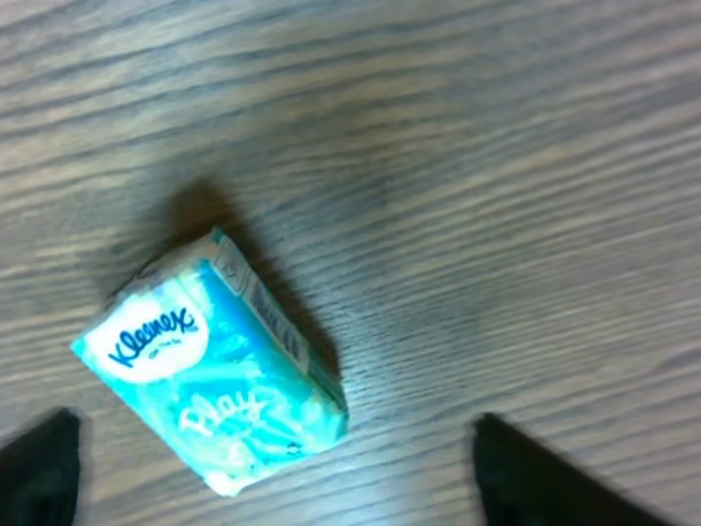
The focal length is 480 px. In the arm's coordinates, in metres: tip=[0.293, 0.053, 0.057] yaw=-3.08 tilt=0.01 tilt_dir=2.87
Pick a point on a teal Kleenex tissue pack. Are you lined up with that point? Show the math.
Teal Kleenex tissue pack: at (193, 348)
Spot straight below the gripper: (286, 284)
Error right in the image ≈ -0.025 m
Error up in the image ≈ -0.004 m
Image right, in the arm's axes = (cos(yaw), sin(yaw)) = (cos(-3.08), sin(-3.08)) = (-0.998, -0.062)
Image up, in the arm's axes = (-sin(yaw), cos(yaw)) = (0.062, -0.998)
Move = error right × image right + error up × image up = -0.025 × (-0.998, -0.062) + (-0.004) × (0.062, -0.998) = (0.025, 0.006) m
New position = tip + move = (0.293, 0.053) + (0.025, 0.006) = (0.318, 0.059) m
Length of the move = √(0.025² + 0.006²) = 0.026 m
Lined up (within 0.02 m)? 0.026 ≥ 0.02, so no
